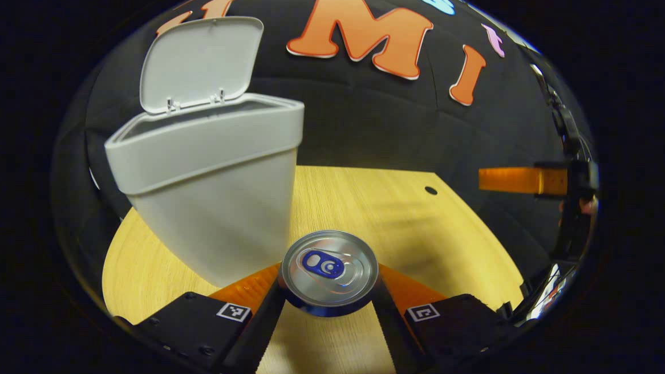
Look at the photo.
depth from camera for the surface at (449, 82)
412 mm, roughly.

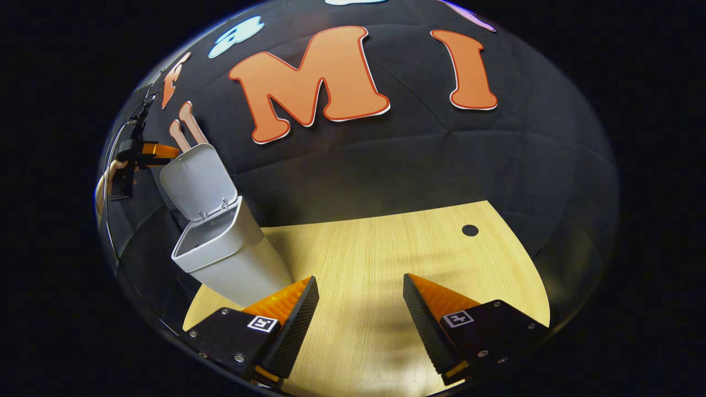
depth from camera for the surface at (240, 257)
268 mm, roughly.

